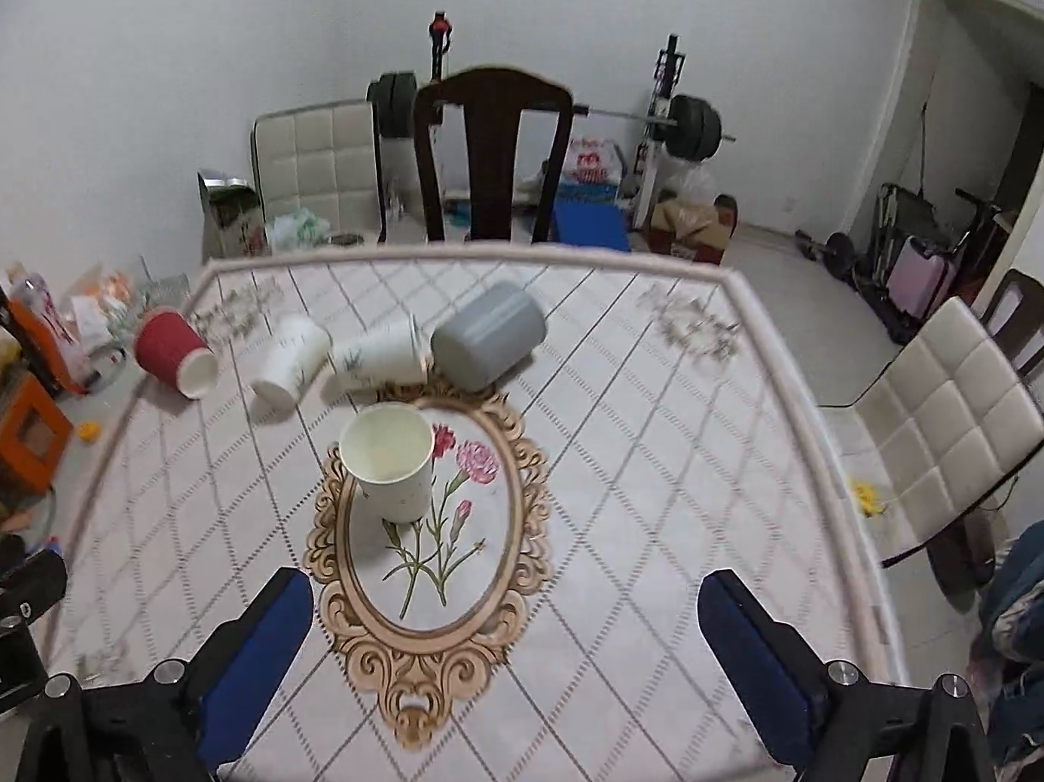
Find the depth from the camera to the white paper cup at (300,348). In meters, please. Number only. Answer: 0.466
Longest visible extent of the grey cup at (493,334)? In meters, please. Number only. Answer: 0.127
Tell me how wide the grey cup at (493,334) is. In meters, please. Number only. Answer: 0.079
